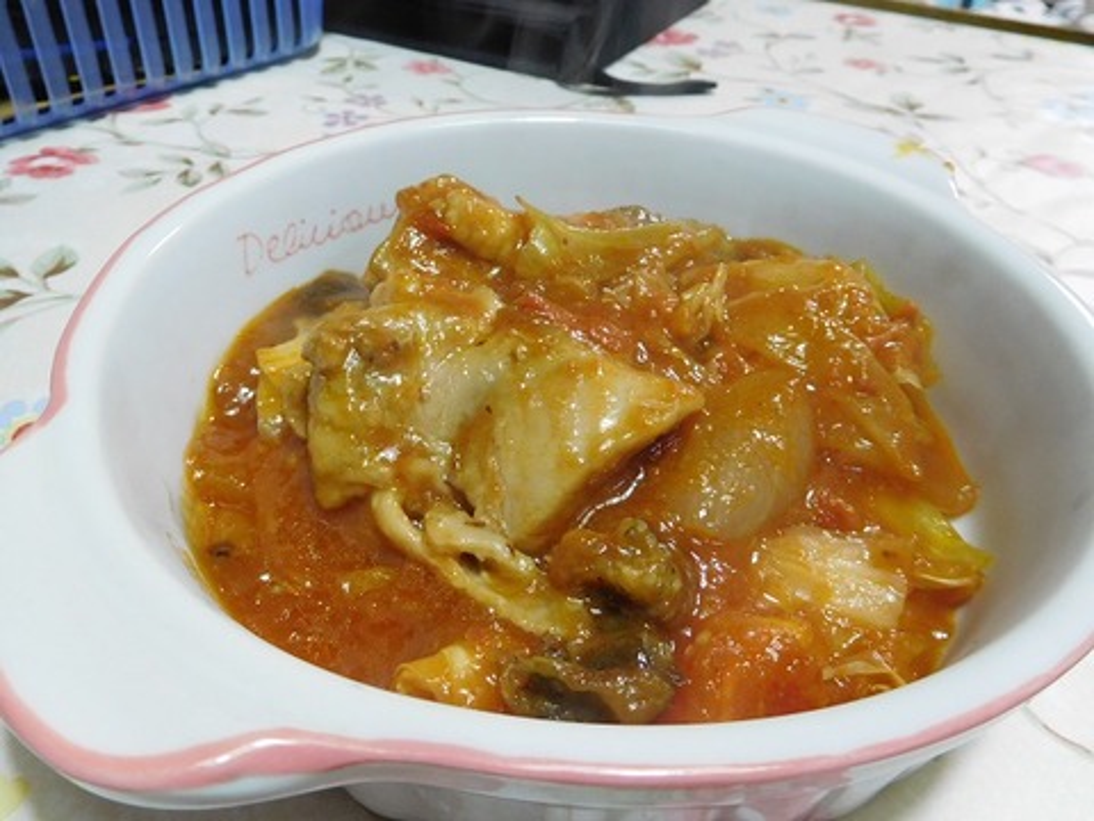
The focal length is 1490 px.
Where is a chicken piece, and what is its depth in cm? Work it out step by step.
Location: (475, 411)
Opposite edges: (311, 393), (698, 407)
Size in pixels = sqrt((698 - 311)**2 + (407 - 393)**2) = 387 px
Physical size ~ 6.0 cm
Distance from the camera = focal length * physical size / size in pixels = 1490 * 6.0 / 387 = 23.1 cm
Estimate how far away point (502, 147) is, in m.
0.304
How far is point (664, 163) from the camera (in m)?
0.303
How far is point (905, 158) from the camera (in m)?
0.301
